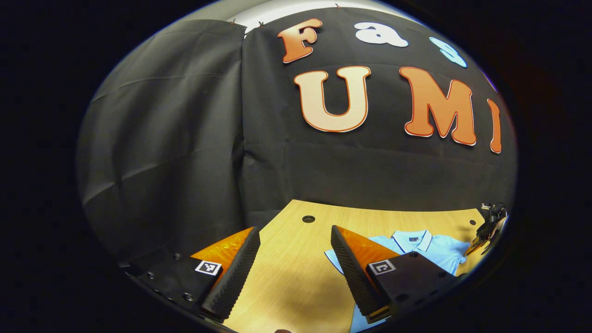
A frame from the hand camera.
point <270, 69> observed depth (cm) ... 56.9
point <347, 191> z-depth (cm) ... 60.9
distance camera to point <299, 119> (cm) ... 60.4
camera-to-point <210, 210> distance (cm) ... 57.7
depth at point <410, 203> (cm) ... 48.2
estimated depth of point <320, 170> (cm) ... 63.2
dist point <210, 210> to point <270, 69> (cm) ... 82.5
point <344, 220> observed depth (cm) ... 56.1
